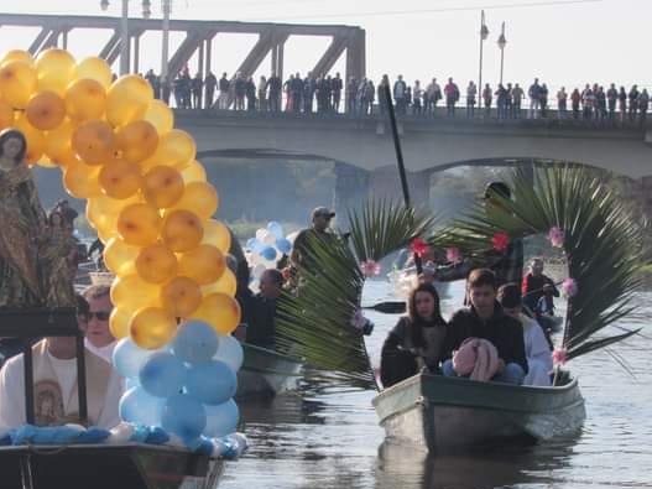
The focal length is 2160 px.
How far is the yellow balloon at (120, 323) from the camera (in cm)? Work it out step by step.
Endpoints: (118, 308), (118, 339)
True span: about 16.6 cm
Span in the image = 339 - 308 = 31 px
Depth = focal length * true span / span in the image = 2160 * 16.6 / 31 = 1156.6 cm
